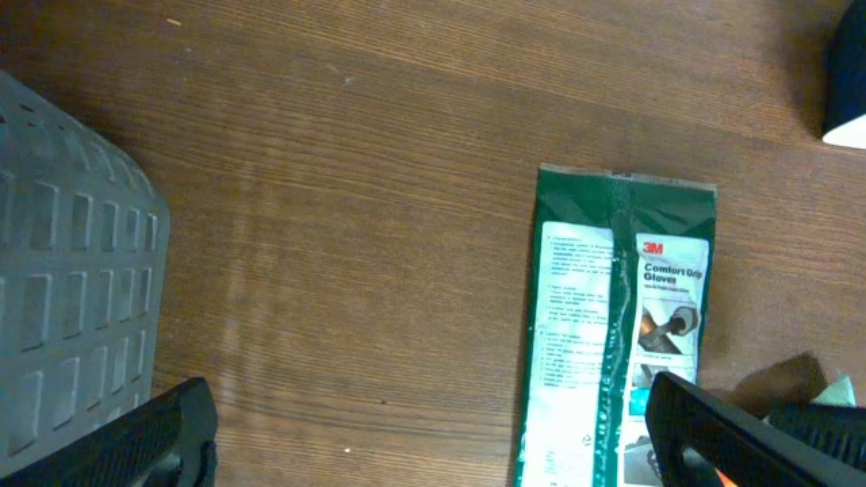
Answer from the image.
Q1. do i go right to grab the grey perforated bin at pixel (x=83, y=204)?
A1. nope

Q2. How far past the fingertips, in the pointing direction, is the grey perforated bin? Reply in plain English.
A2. The along-axis distance from the fingertips to the grey perforated bin works out to 0.116 metres.

